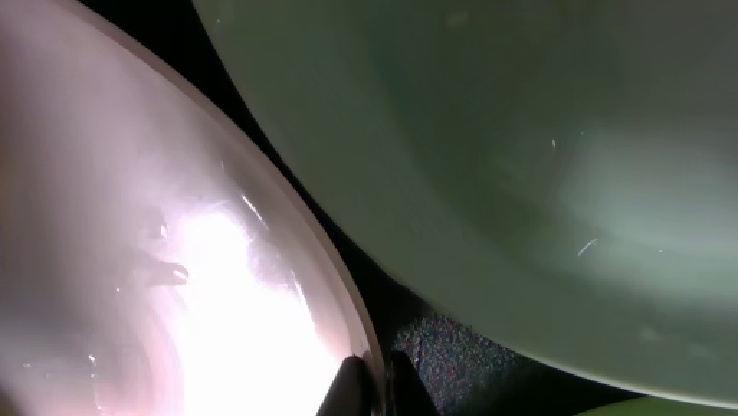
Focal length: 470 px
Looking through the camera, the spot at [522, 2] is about 8.2 centimetres away.
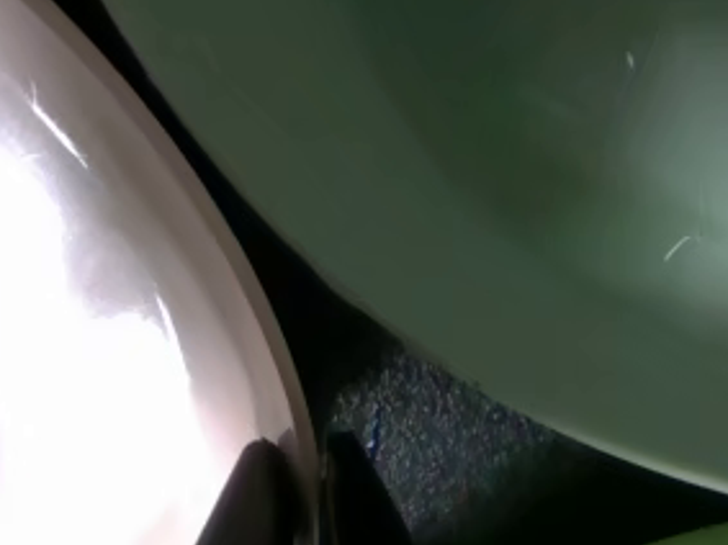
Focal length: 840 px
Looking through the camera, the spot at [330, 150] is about 8.8 centimetres away.
